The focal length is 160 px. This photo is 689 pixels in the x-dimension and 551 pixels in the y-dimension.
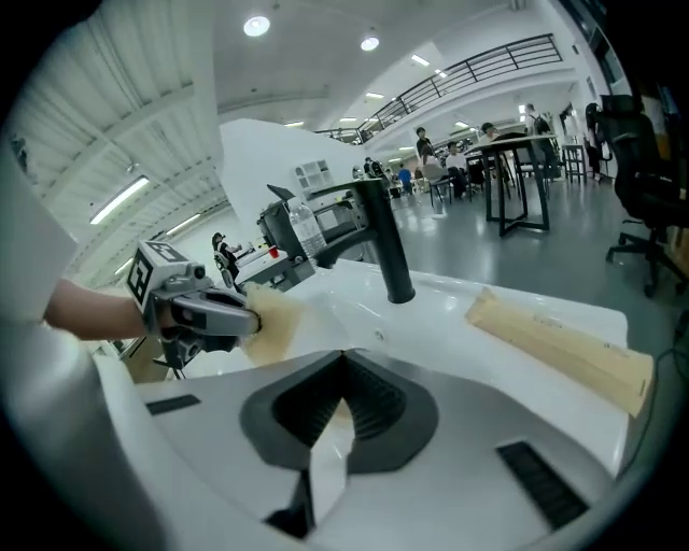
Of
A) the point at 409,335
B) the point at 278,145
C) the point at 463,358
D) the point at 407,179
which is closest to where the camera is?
the point at 463,358

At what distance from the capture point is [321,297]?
388 mm

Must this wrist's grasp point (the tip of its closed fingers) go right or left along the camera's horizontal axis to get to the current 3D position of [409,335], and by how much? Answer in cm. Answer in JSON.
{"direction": "right", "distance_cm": 9.6}

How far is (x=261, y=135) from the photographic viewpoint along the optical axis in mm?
2709

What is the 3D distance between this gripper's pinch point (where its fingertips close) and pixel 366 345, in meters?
0.203

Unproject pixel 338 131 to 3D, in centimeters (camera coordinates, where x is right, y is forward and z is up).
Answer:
(-19.7, 437.4, 465.2)

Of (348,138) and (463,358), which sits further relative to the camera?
(348,138)

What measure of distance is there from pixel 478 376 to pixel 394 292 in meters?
0.157

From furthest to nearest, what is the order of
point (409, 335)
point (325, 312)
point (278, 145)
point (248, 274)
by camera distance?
point (278, 145), point (248, 274), point (325, 312), point (409, 335)

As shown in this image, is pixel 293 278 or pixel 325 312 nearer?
pixel 325 312

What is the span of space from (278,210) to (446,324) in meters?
2.845

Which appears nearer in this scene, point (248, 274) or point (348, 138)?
point (248, 274)

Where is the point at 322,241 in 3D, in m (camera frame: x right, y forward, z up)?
(-0.062, 0.444, 0.086)

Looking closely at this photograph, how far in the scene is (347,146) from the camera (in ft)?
14.396

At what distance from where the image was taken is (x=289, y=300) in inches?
6.50

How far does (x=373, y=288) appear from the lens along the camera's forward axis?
1.028 feet

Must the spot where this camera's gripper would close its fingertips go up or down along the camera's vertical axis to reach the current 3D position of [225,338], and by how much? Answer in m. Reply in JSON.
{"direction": "down", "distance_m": 0.027}

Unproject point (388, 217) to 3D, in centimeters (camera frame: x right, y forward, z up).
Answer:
(5.7, 20.4, 7.2)

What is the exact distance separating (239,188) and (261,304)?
3.547 meters

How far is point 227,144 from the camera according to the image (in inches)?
89.12

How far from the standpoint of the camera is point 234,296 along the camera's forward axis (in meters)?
0.197

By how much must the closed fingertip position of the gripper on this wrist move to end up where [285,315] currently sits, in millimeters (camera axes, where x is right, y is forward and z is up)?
(-56, 59, 6)

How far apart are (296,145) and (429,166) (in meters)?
3.128

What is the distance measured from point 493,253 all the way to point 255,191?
3800 millimetres

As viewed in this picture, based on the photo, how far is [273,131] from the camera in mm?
2904

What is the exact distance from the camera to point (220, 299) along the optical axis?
190 mm

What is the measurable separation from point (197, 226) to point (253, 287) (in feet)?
17.773
